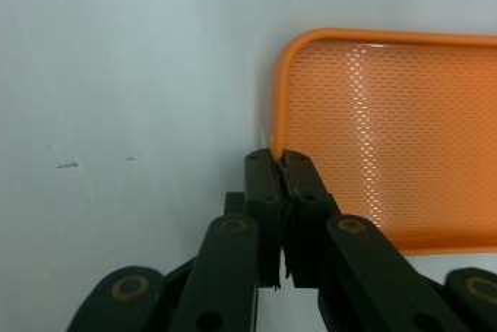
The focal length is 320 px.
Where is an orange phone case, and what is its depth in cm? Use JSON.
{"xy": [417, 113], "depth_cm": 11.1}
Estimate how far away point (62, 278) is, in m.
0.109
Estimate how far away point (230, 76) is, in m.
0.103
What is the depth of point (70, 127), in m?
0.099
